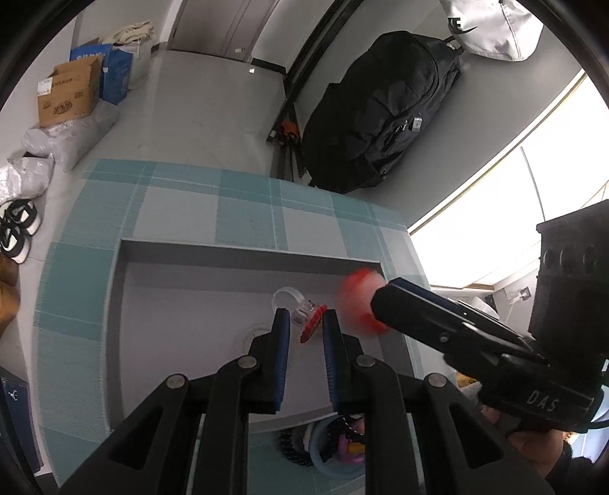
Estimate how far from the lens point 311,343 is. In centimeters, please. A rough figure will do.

18 cm

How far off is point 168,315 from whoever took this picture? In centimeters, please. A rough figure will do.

14 cm

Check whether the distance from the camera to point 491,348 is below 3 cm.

no

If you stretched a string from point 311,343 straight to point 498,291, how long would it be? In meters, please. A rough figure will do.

1.89 m

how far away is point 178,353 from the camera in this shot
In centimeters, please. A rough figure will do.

13 cm

